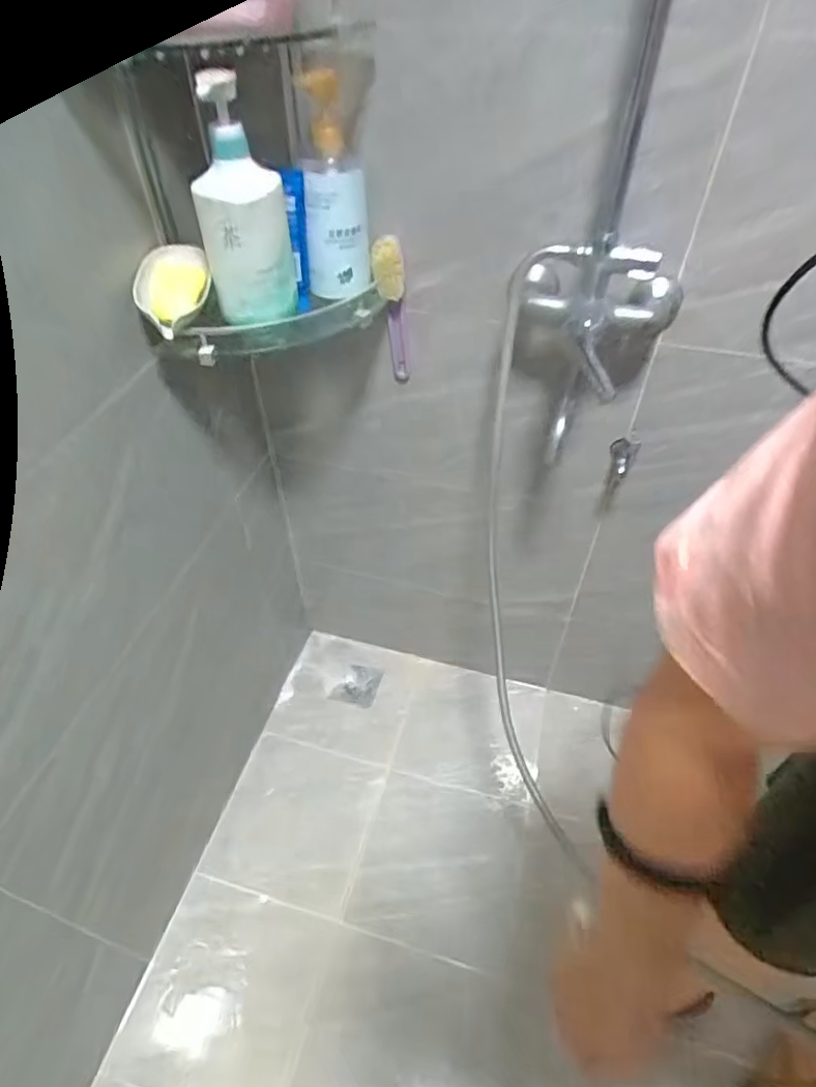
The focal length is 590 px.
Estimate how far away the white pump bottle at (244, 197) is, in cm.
59.9
